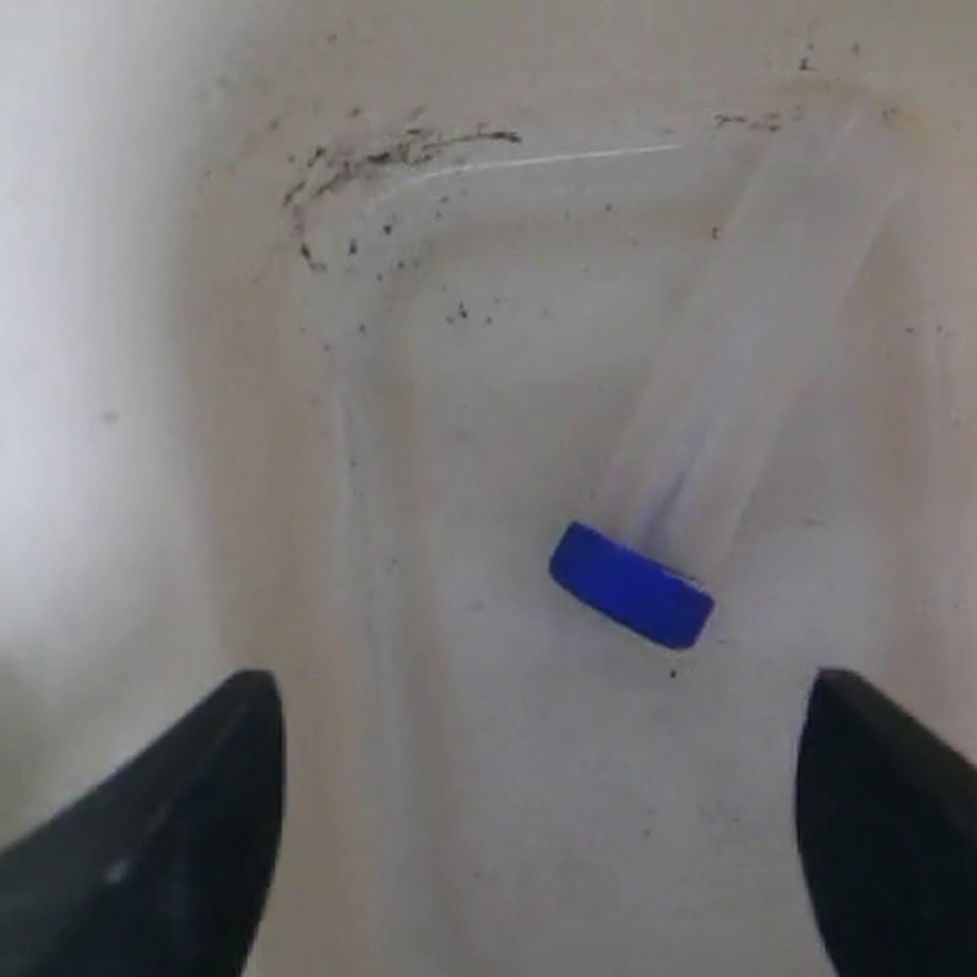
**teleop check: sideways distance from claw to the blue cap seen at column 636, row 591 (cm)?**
2 cm right

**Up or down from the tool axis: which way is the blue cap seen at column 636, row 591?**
down

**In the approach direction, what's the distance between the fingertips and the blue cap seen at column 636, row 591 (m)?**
0.08 m

